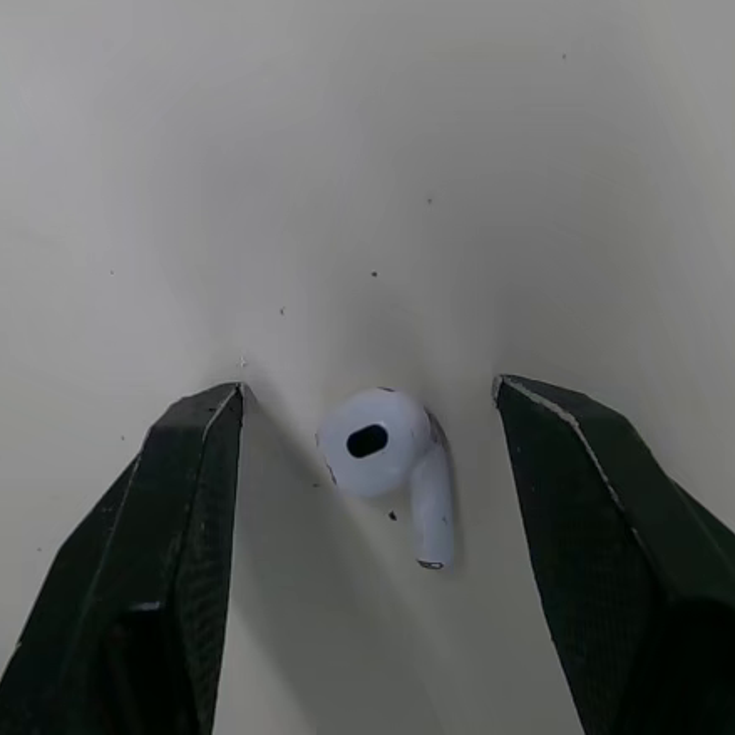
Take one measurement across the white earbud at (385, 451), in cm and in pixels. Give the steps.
Physical size ~ 2.5 cm
Endpoints: (340, 406), (453, 519)
Apparent size = sqrt((453 - 340)**2 + (519 - 406)**2) = 160 px
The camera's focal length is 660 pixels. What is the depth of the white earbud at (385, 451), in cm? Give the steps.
Depth = focal length * physical size / apparent size = 660 * 2.5 / 160 = 10.3 cm
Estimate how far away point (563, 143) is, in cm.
9.8
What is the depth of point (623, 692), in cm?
6.4
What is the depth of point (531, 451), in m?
0.088
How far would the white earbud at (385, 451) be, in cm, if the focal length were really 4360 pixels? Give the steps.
Depth = focal length * physical size / apparent size = 4360 * 2.5 / 160 = 68.1 cm
